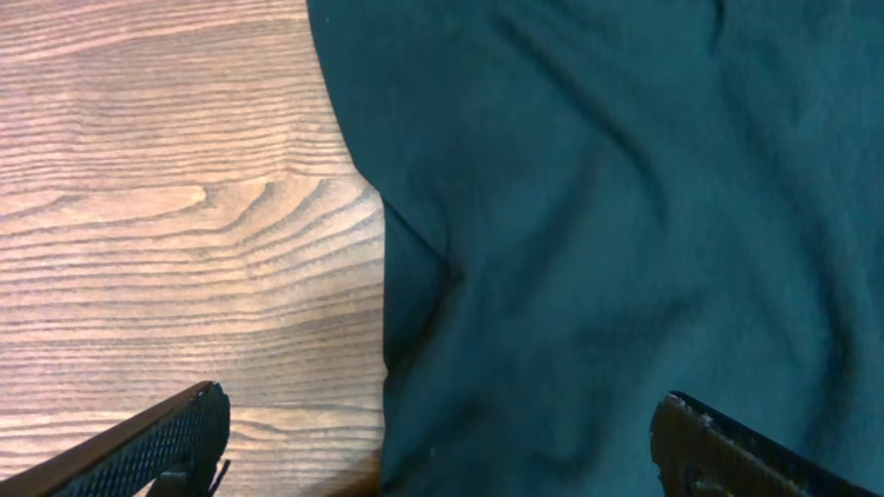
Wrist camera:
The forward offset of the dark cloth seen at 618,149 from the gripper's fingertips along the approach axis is 6 in.
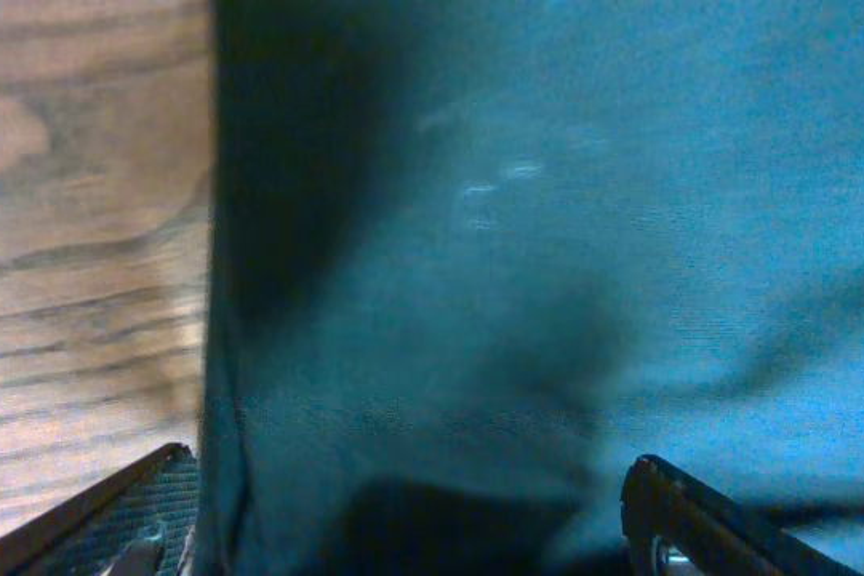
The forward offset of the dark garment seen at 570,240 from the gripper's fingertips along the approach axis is 1 in.
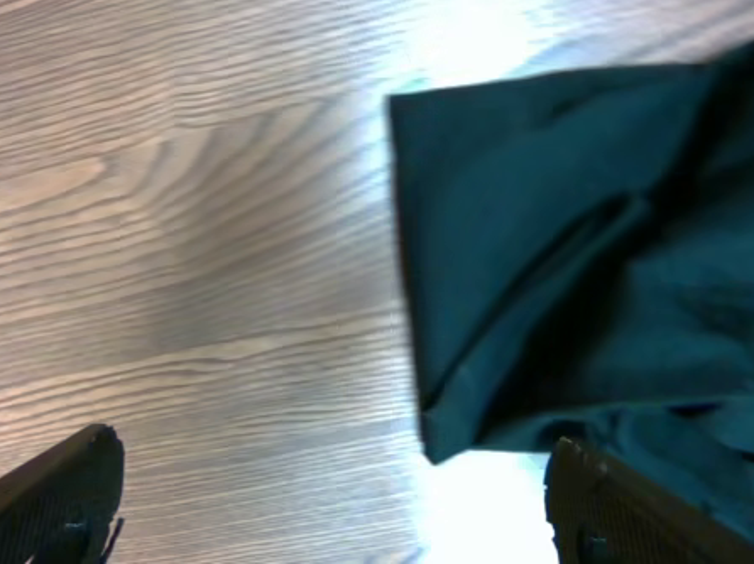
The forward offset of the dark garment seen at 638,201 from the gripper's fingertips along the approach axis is 8 in.
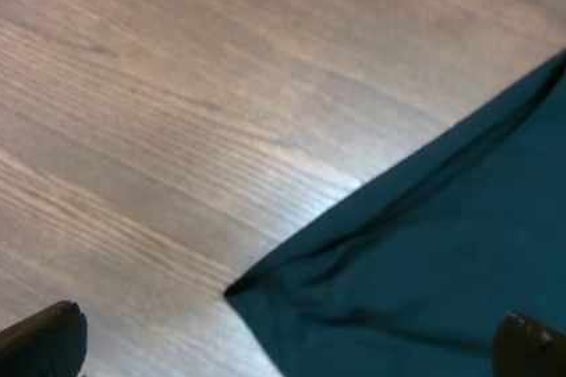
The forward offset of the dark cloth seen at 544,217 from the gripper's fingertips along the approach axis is 11 in.
